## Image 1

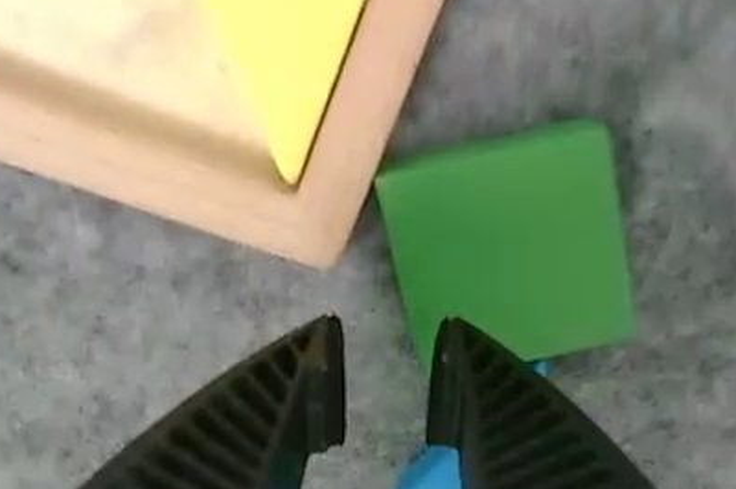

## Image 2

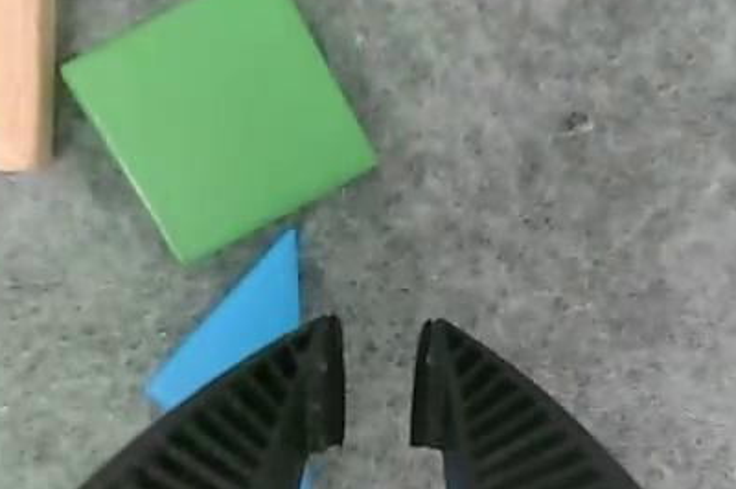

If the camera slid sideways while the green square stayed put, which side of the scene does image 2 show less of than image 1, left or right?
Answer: left
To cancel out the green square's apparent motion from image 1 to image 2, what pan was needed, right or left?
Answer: left
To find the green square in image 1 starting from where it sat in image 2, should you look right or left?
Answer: right
